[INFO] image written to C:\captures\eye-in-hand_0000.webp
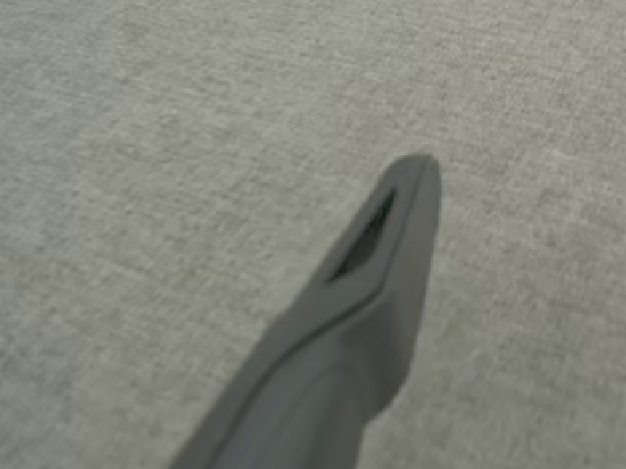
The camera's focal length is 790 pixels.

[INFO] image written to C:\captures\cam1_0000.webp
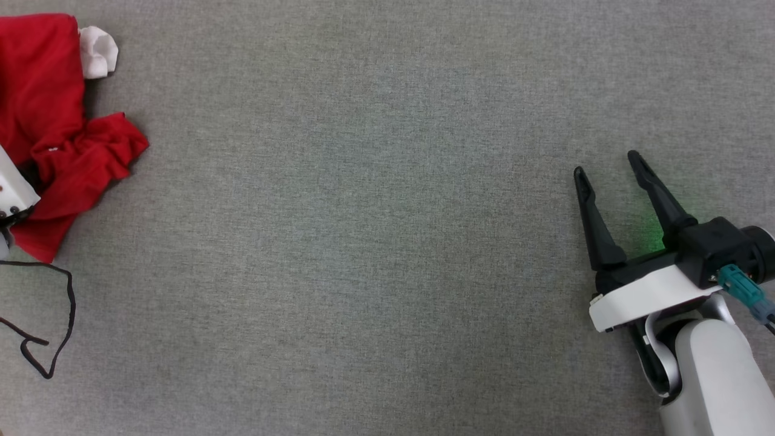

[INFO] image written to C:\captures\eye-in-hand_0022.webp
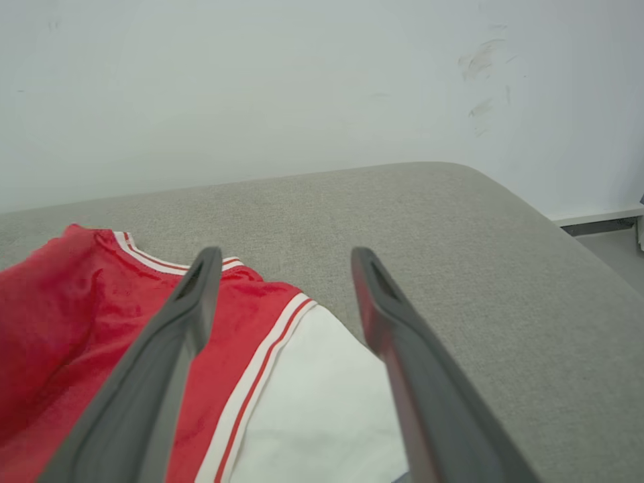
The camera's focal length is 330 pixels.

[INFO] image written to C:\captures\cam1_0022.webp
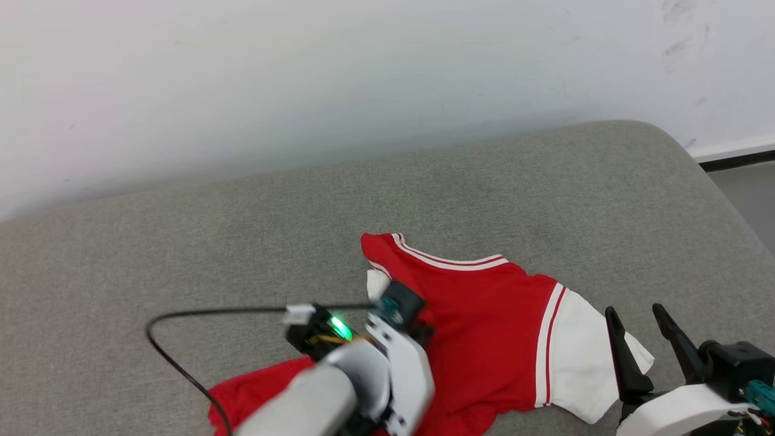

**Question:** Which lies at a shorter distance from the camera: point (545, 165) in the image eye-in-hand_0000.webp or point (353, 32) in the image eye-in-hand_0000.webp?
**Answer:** point (545, 165) in the image eye-in-hand_0000.webp

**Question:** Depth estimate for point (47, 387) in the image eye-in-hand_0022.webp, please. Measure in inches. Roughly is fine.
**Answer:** 8 in

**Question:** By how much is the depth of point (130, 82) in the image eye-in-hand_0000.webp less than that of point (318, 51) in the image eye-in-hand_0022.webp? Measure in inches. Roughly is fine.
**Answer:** 15 in

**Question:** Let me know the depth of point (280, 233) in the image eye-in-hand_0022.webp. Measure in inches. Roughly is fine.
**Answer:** 14 in

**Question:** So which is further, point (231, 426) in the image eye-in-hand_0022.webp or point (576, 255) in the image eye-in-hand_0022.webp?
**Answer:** point (576, 255) in the image eye-in-hand_0022.webp

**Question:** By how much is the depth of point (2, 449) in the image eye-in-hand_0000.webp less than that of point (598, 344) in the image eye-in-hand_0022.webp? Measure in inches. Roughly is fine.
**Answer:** 5 in

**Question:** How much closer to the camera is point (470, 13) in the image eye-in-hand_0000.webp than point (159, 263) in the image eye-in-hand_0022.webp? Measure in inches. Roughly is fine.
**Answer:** 6 in

